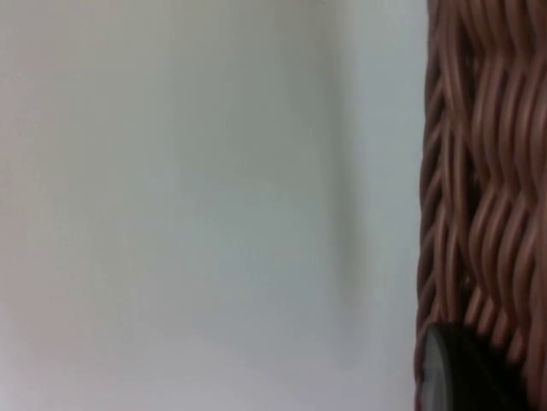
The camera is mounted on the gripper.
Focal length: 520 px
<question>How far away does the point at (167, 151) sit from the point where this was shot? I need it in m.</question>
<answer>0.288</answer>
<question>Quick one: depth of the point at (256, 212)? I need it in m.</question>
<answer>0.316</answer>
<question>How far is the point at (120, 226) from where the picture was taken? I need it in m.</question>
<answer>0.281</answer>
